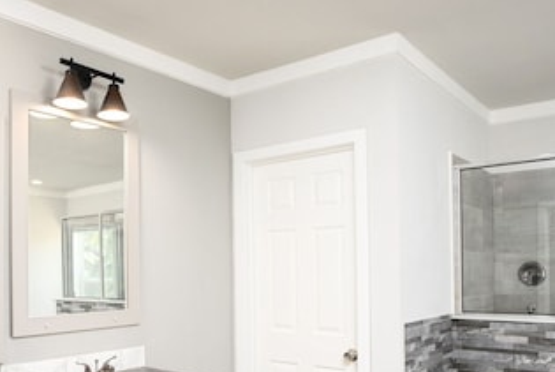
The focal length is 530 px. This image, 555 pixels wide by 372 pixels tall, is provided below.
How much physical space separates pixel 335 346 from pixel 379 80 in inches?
57.4

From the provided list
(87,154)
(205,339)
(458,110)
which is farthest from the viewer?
(458,110)

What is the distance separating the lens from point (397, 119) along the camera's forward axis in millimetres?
2960

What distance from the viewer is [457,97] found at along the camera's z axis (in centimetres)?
383

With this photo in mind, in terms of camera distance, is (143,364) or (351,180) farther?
(351,180)

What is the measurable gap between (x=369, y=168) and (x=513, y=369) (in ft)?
5.14

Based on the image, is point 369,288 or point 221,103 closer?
point 369,288

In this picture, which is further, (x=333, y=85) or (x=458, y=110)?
(x=458, y=110)

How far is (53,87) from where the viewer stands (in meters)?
2.40

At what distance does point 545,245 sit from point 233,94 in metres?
2.19

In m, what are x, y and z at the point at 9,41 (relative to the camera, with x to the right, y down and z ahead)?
(-1.16, -0.63, 2.25)

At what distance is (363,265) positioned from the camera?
293 cm

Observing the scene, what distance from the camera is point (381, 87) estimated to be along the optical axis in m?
3.00

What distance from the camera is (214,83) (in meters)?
3.38

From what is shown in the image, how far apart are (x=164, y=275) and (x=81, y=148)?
836 mm

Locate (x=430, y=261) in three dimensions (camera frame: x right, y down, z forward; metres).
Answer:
(0.87, 0.46, 3.26)

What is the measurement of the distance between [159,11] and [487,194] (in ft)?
8.06

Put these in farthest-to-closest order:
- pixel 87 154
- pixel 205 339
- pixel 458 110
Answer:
pixel 458 110 → pixel 205 339 → pixel 87 154

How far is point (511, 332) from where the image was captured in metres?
3.43

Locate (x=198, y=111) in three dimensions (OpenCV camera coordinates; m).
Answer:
(-0.49, -0.43, 3.25)

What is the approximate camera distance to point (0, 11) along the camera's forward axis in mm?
2210

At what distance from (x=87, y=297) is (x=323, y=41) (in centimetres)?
181

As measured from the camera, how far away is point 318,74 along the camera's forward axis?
321cm
